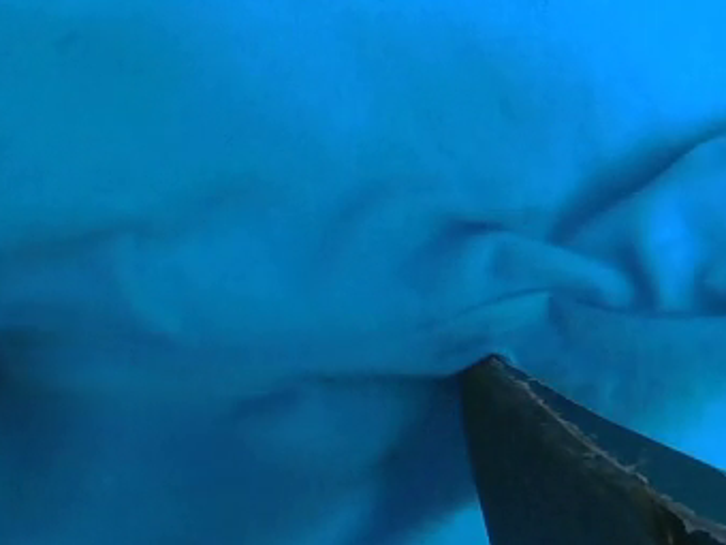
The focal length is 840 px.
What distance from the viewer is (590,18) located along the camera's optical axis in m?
0.144

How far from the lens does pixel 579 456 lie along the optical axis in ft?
0.332

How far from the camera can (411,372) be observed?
5.93 inches

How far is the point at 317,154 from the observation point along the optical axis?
14.1 centimetres

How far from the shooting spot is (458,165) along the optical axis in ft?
0.478

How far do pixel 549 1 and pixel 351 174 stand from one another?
1.73 inches

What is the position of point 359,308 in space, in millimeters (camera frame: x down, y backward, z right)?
(6, -144, -1)

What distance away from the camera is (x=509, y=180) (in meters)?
0.148

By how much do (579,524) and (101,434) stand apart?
8.4 centimetres

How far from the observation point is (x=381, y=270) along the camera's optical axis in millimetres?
145

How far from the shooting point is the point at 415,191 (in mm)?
145

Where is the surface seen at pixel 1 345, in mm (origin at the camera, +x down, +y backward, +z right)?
(13, -139, -63)

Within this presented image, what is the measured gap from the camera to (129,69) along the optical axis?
0.441ft

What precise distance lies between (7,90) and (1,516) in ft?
0.247

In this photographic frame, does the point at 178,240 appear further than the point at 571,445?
Yes

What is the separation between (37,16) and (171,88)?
2.5 centimetres

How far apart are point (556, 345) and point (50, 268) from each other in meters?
0.090

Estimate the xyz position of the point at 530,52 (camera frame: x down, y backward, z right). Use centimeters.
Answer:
(-3.7, -14.4, 2.8)

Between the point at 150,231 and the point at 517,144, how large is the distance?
0.065 metres

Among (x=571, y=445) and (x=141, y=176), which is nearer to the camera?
(x=571, y=445)
